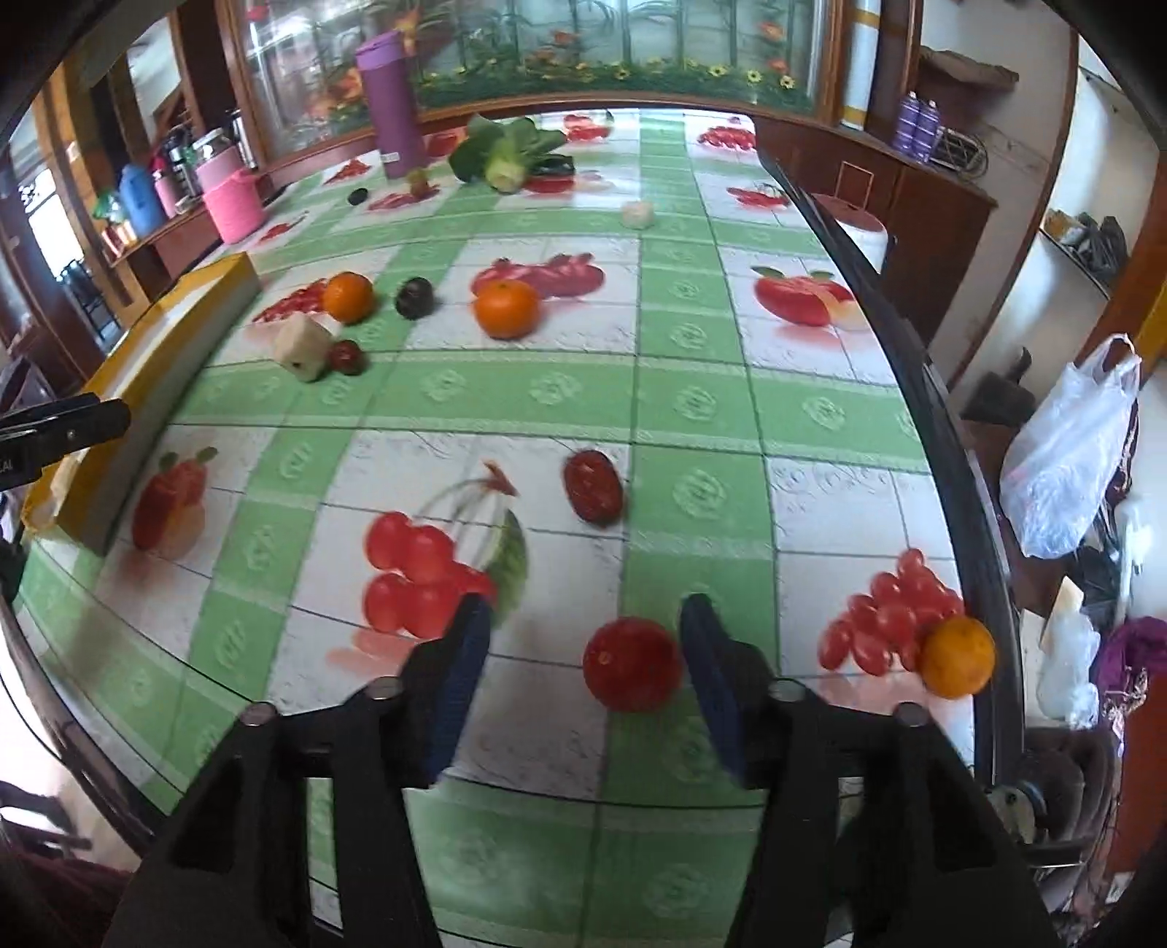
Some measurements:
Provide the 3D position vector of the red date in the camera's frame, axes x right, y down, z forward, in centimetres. 0.5, 0.0, 16.0
